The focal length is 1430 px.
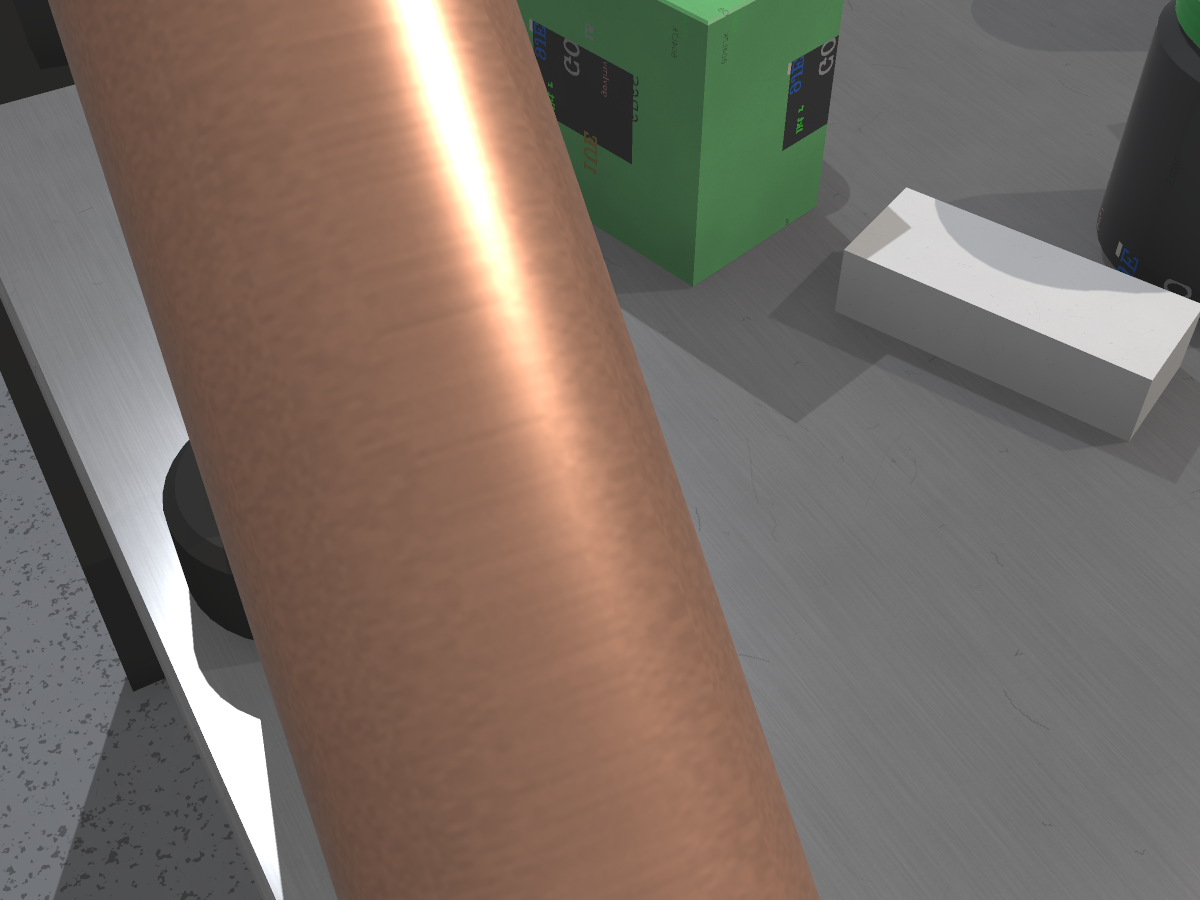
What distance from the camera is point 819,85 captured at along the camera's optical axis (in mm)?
470

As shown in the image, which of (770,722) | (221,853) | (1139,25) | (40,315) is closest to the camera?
(770,722)

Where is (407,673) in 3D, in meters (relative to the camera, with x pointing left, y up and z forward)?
(0.015, -0.017, 0.109)

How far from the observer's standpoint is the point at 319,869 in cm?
33.4

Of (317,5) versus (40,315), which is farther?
(40,315)

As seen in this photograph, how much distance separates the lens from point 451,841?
0.109 metres

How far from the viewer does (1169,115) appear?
0.434 meters

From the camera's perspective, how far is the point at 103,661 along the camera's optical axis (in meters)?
1.303

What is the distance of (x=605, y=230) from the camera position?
50.0 cm

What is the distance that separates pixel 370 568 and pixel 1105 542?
33.5 cm

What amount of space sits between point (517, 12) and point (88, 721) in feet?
4.091

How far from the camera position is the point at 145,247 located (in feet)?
0.392

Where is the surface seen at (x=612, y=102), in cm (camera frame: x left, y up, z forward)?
(-0.4, 11.2, 46.0)

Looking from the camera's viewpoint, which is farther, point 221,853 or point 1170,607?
point 221,853

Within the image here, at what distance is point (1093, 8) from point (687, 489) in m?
0.333

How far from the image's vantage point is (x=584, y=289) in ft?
0.393

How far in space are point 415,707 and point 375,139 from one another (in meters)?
0.044
